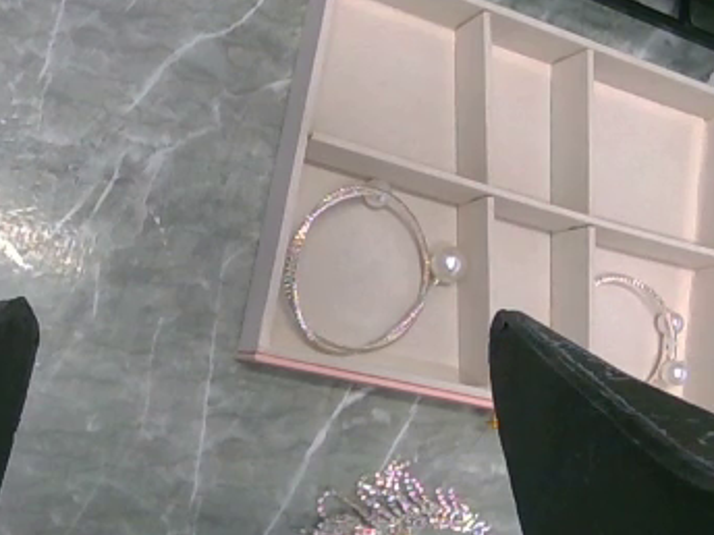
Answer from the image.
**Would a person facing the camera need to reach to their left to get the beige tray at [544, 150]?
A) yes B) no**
A

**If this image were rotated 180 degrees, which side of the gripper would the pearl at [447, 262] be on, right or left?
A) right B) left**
B

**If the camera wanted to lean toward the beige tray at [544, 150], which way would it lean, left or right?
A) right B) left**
A

